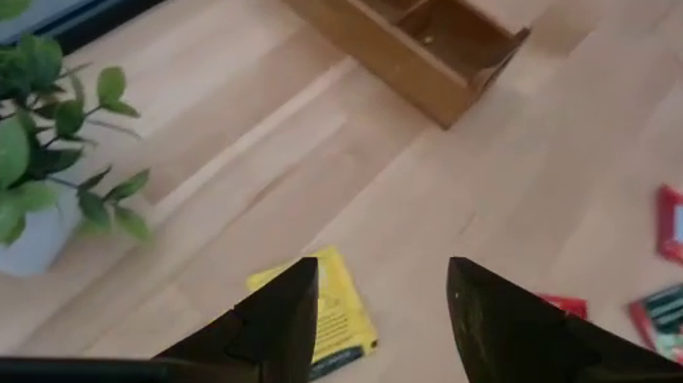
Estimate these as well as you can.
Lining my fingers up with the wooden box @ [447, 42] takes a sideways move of 8.9 cm right.
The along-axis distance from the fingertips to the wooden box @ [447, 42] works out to 30.1 cm.
